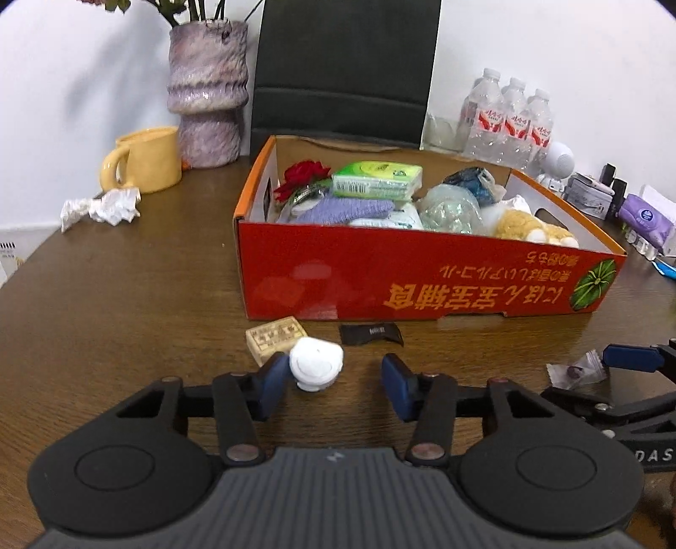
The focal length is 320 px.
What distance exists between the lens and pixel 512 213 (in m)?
0.256

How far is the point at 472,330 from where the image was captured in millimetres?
210

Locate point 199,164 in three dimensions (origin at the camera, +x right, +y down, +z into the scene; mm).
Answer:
(-215, -187, 441)

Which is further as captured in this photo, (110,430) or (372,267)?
(372,267)

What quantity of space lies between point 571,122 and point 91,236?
2.919 feet

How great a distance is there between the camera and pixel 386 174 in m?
0.236

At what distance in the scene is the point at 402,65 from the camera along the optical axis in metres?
0.365

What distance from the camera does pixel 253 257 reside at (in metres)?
0.166

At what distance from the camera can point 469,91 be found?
0.482m

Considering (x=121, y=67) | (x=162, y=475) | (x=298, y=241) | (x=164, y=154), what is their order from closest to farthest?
1. (x=162, y=475)
2. (x=298, y=241)
3. (x=164, y=154)
4. (x=121, y=67)

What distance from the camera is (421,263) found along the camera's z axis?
17.8 centimetres

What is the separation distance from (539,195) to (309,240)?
0.328 m

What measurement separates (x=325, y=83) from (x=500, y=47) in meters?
0.373

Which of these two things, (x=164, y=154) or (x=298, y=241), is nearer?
(x=298, y=241)

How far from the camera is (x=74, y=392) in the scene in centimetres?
13.2

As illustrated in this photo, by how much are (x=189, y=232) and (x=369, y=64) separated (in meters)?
0.333

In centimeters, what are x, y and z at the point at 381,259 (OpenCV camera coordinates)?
(2.5, -1.3, 17.3)
